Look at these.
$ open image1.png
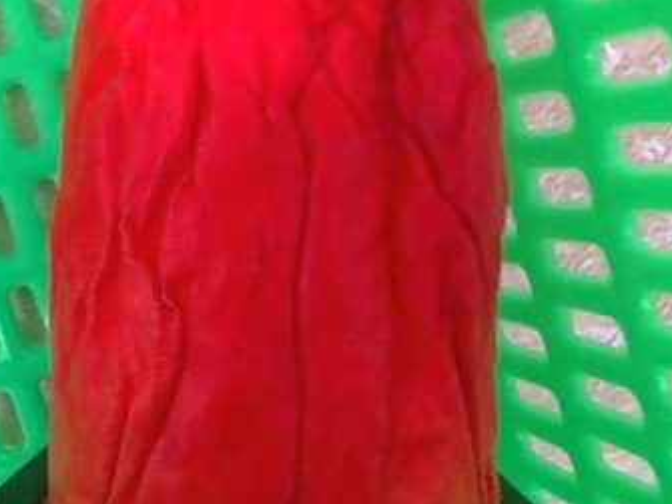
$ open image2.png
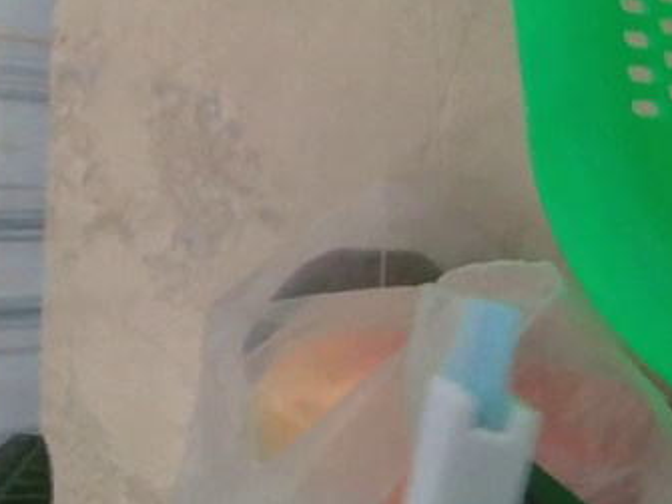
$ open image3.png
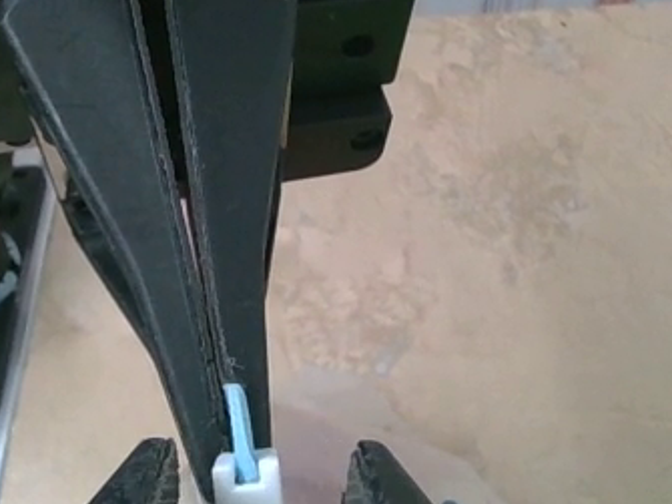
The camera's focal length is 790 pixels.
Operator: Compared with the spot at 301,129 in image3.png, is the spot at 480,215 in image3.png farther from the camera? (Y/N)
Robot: Y
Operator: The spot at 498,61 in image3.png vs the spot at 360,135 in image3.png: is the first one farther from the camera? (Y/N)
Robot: Y
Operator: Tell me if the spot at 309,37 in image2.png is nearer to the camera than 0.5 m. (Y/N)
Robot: Y
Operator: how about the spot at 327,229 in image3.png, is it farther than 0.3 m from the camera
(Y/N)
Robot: Y
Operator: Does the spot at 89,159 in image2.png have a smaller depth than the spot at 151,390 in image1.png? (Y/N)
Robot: N
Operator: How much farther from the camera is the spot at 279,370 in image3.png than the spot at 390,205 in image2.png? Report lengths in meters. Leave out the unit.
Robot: 0.133
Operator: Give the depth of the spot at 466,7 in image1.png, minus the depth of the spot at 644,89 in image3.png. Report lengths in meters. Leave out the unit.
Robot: -0.529
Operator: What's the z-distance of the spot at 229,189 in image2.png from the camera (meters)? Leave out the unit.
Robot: 0.410
